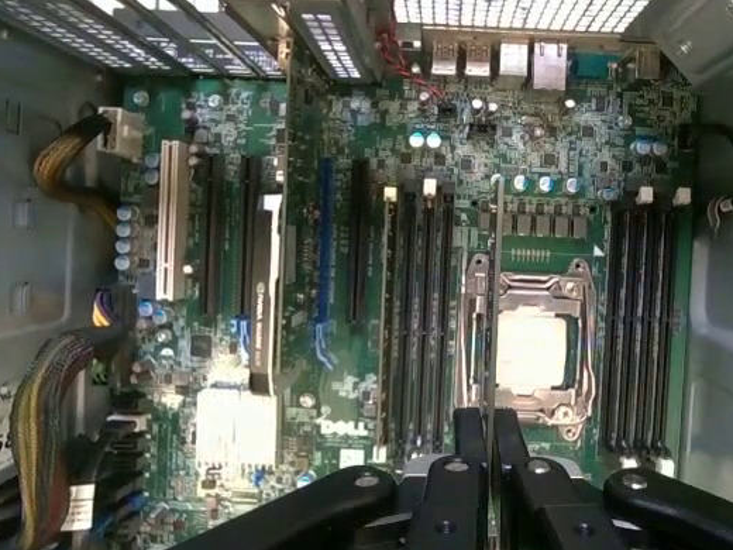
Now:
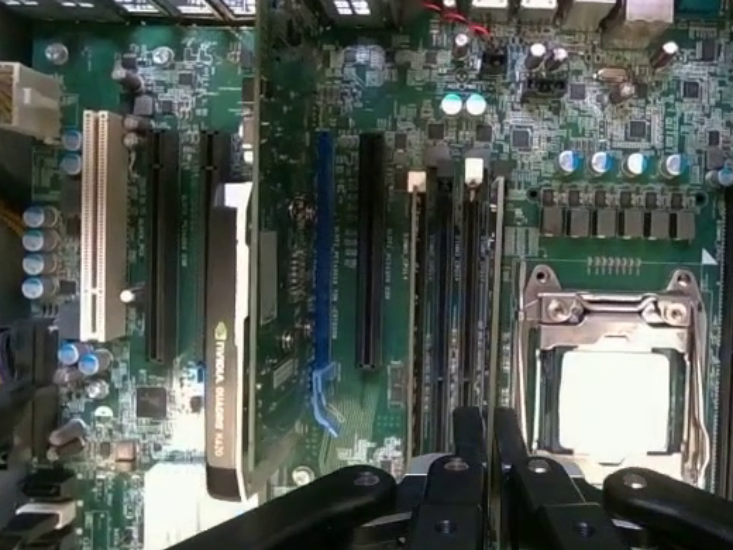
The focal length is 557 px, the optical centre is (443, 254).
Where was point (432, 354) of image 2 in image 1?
[400, 316]
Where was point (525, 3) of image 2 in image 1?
[468, 72]
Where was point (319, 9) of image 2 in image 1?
[324, 74]
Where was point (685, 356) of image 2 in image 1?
[579, 320]
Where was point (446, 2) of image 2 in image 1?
[413, 69]
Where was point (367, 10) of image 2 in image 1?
[358, 75]
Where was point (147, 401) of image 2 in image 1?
[198, 345]
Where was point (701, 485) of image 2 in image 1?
[590, 414]
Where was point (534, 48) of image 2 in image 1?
[475, 102]
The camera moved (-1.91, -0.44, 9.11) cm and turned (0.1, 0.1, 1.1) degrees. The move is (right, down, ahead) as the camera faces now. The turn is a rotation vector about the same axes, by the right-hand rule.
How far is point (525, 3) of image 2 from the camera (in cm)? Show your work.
Match in image 1: (468, 72)
Lens distortion: small
Without the rotation = (468, 72) rotated by (-0.1, -0.1, -1.1) degrees = (464, 73)
Disparity in y = 73 - 3 = 70 px
Pixels from centre = 73 - 254 = -181 px
Depth = (focal length * move down - pixels from centre * move ahead) / disparity = (557 * (-0.44) - (-181) * 9.11) / 70 = (-245.08 - (-1648.91)) / 70 = 1403.83 / 70 = 20.1 cm
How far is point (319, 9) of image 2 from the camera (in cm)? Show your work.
Match in image 1: (324, 74)
Lens distortion: small
Without the rotation = (324, 74) rotated by (-0.1, -0.1, -1.1) degrees = (320, 77)
Disparity in y = 77 - 9 = 68 px
Pixels from centre = 77 - 254 = -177 px
Depth = (focal length * move down - pixels from centre * move ahead) / disparity = (557 * (-0.44) - (-177) * 9.11) / 68 = (-245.08 - (-1612.47)) / 68 = 1367.39 / 68 = 20.1 cm
